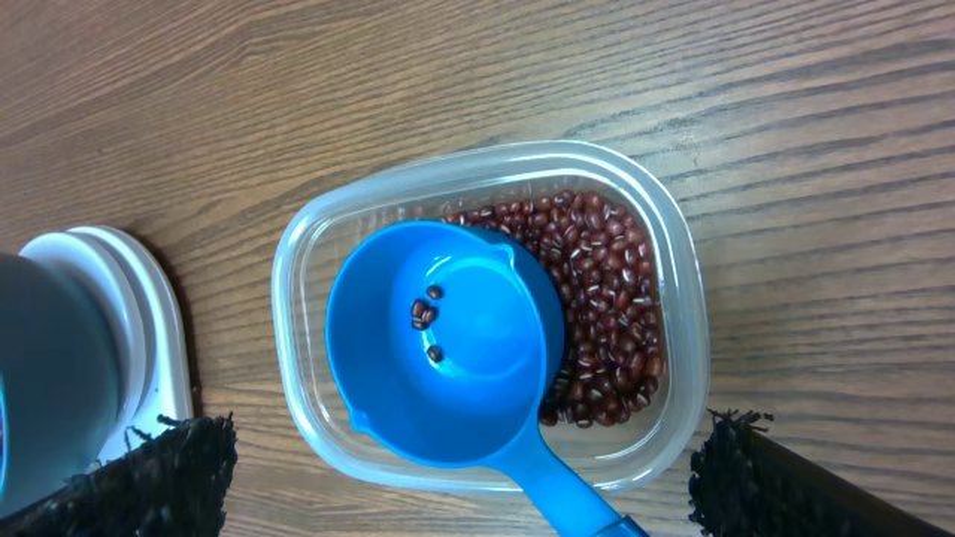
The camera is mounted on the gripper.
Input: How far must the end effector move forward until its tips are level with the blue scoop in inches? Answer in JSON.
Output: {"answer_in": 3.3}
Input: Are my fingertips within 2 inches of the bowl located at [426, 188]? Answer in JSON.
Output: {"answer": false}
Input: The gripper needs to line up with the white scale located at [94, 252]; what side-to-side move does that take in inches? Answer in JSON. Use signs: + is left.
Output: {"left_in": 9.3}
Input: How far do I shift left or right to line up with the blue scoop in inches? Answer in JSON. Use signs: + is left.
Output: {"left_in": 0.4}
Input: fingertips to the white scale, forward component along the approach axis only in inches? Answer in JSON.
Output: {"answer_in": 7.9}
